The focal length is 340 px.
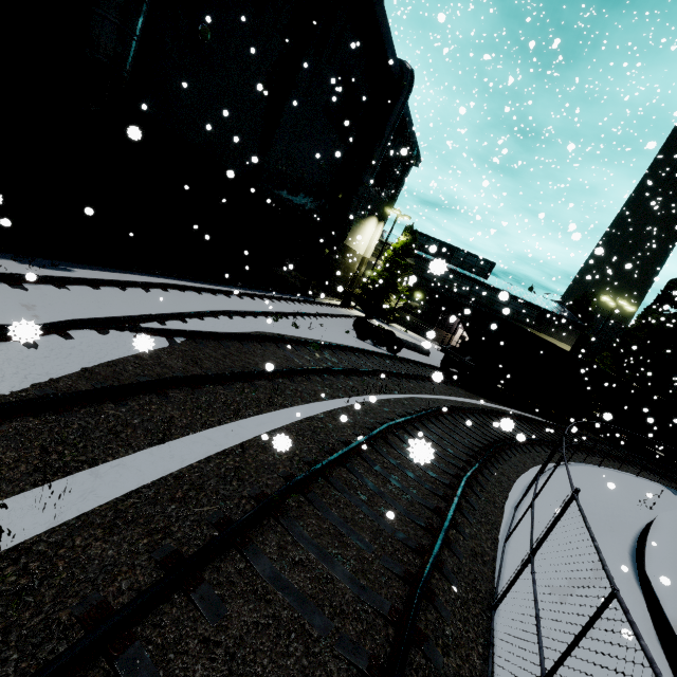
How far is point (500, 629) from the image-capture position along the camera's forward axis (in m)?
4.55

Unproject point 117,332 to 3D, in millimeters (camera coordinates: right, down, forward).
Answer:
(-4581, -121, 7031)

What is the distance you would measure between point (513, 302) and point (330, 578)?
34936mm

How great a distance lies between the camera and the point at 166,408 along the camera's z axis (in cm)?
561

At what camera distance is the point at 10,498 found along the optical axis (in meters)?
3.37

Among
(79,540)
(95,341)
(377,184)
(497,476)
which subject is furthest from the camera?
(377,184)

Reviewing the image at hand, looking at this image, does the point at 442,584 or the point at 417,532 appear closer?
the point at 442,584

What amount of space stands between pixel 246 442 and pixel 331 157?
66.1ft

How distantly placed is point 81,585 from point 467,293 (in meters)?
36.3

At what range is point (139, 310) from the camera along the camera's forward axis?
28.1ft

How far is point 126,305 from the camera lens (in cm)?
856

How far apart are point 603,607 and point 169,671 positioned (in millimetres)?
3412

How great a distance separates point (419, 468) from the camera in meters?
7.63

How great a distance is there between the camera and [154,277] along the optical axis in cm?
1274

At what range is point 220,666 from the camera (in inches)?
109

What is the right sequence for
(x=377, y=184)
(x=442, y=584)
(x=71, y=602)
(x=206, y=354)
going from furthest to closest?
(x=377, y=184)
(x=206, y=354)
(x=442, y=584)
(x=71, y=602)

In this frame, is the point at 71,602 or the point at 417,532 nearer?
the point at 71,602

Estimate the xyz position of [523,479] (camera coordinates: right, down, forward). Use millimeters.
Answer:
(5534, 4234, 10148)

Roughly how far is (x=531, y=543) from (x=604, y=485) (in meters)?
12.3

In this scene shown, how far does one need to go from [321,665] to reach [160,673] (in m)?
1.38

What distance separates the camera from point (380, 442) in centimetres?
793

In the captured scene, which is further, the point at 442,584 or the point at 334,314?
the point at 334,314

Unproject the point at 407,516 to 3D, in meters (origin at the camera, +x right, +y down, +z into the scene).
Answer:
(1.17, 3.02, 5.73)
